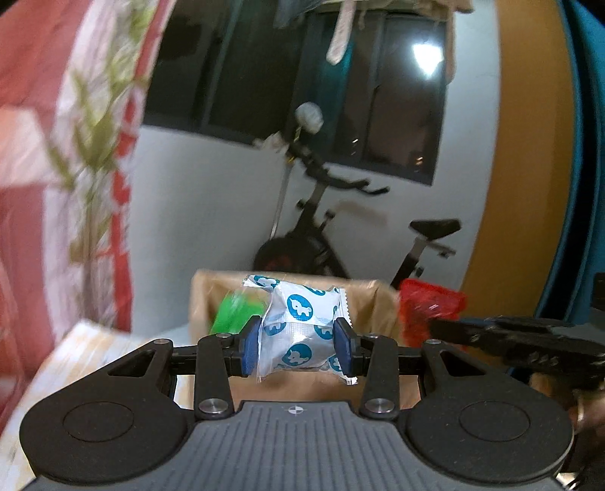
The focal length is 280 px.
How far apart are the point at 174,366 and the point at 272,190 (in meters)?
1.704

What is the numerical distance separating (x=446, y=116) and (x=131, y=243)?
166.1cm

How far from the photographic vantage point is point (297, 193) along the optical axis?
1.803m

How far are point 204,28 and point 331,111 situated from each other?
1027 mm

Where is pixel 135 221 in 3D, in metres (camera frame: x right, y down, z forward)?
(-0.650, -0.143, 1.020)

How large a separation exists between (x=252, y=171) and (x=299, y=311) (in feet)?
4.956

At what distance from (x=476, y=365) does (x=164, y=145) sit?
4.074 ft

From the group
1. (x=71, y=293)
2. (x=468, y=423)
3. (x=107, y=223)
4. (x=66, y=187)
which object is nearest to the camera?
(x=468, y=423)

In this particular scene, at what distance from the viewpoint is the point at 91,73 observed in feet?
1.186

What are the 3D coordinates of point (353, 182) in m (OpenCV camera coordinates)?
(0.238, -0.305, 1.118)

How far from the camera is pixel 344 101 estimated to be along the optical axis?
170.6 centimetres

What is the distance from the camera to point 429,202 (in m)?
1.358

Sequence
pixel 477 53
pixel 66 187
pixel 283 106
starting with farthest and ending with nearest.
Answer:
1. pixel 283 106
2. pixel 477 53
3. pixel 66 187

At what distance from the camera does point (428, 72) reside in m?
1.315

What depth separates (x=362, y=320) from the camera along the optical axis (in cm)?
45.5

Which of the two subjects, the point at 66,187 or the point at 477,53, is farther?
the point at 477,53

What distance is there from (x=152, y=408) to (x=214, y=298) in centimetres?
32.5

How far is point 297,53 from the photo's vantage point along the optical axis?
1652 mm

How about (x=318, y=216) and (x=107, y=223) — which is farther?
(x=318, y=216)

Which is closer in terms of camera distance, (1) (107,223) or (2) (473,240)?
(1) (107,223)

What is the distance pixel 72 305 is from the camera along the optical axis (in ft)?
1.609

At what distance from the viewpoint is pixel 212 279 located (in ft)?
1.228

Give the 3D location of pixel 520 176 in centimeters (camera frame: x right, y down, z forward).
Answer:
(70.0, -24.9, 64.4)
